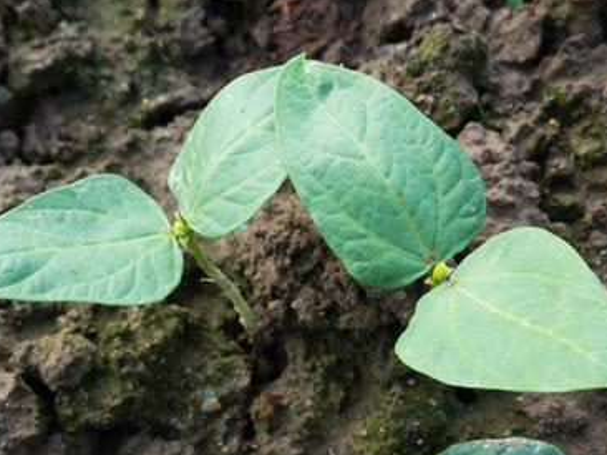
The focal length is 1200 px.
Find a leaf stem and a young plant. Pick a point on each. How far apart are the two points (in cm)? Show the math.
Leaf stem: at (214, 273), depth ~ 30.7 cm
Young plant: at (131, 221), depth ~ 29.4 cm
Offset in the image plane ~ 2.4 cm
Depth offset = 30.7 - 29.4 = 1.3 cm
Straight-line distance = sqrt(offset in the image plane**2 + depth offset**2) = sqrt(2.4**2 + 1.3**2) = 2.7 cm
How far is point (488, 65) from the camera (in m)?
0.351
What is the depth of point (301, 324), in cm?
32.5
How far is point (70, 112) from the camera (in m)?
0.381
